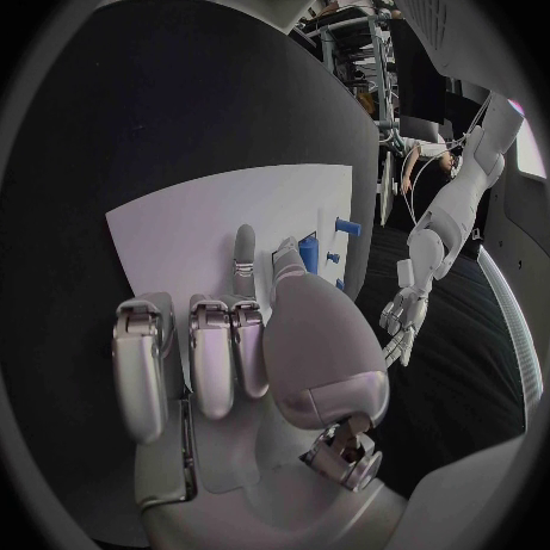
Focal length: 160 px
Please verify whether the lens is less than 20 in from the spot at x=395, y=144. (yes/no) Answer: No
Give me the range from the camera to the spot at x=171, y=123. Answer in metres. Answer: Maybe 0.074 m.
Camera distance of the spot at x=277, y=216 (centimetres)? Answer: Depth: 16.5 cm.
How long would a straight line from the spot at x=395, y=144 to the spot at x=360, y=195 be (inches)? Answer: Somewhere around 47.1 in.
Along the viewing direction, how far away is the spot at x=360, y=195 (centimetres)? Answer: About 40.0 cm from the camera.
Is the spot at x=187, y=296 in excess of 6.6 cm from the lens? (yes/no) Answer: Yes
